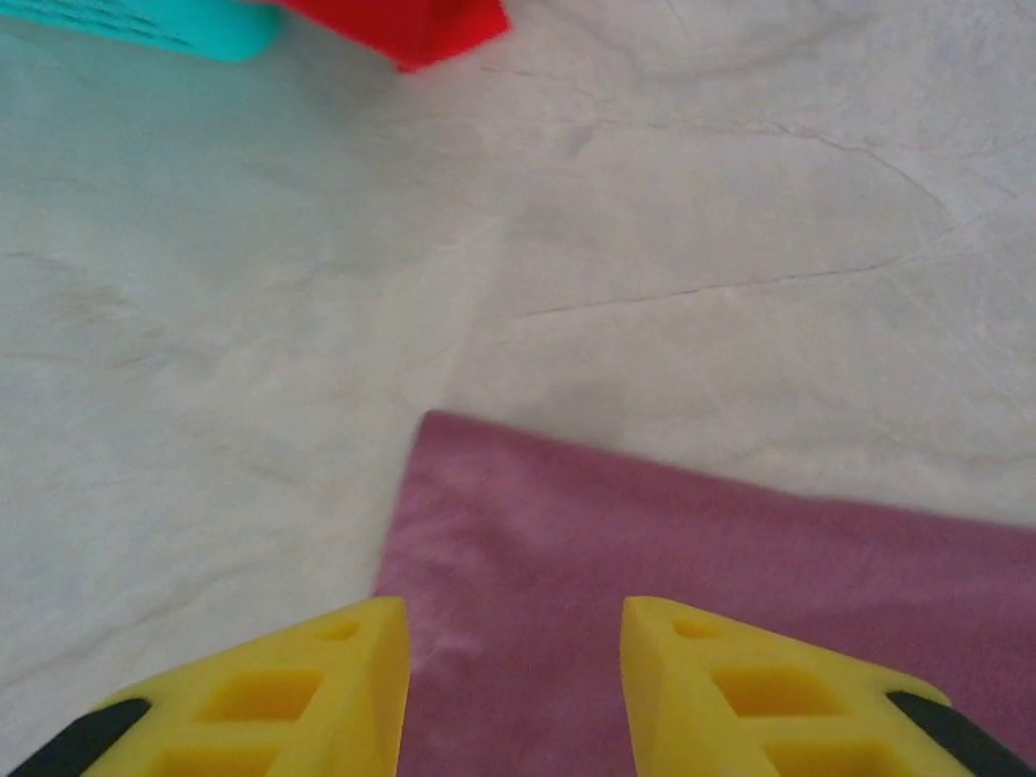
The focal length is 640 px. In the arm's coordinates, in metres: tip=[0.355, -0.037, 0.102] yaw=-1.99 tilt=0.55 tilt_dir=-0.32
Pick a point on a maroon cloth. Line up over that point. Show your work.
Maroon cloth: pixel (523, 534)
Spot straight below the gripper: (530, 549)
Error right in the image ~ -0.002 m
Error up in the image ~ 0.004 m
Image right, in the arm's axes = (cos(yaw), sin(yaw)) = (cos(-1.99), sin(-1.99)) = (-0.407, -0.913)
Image up, in the arm's axes = (-sin(yaw), cos(yaw)) = (0.913, -0.407)
Move = error right * image right + error up * image up = -0.002 * (-0.407, -0.913) + 0.004 * (0.913, -0.407) = (0.004, 0.000) m
New position = tip + move = (0.355, -0.037) + (0.004, 0.000) = (0.359, -0.037) m
Length of the move = sqrt(0.004**2 + 0.000**2) = 0.004 m
Lined up to begin with (within 0.02 m)? 0.004 < 0.02, so yes
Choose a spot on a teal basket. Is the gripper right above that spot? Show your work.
Teal basket: pixel (229, 31)
Spot straight below the gripper: (530, 549)
Error right in the image ~ -0.075 m
Error up in the image ~ 0.132 m
Image right, in the arm's axes = (cos(yaw), sin(yaw)) = (cos(-1.99), sin(-1.99)) = (-0.407, -0.913)
Image up, in the arm's axes = (-sin(yaw), cos(yaw)) = (0.913, -0.407)
Move = error right * image right + error up * image up = -0.075 * (-0.407, -0.913) + 0.132 * (0.913, -0.407) = (0.151, 0.015) m
New position = tip + move = (0.355, -0.037) + (0.151, 0.015) = (0.506, -0.022) m
Length of the move = sqrt(0.151**2 + 0.015**2) = 0.152 m
Lined up (within 0.02 m)? 0.152 >= 0.02, so no
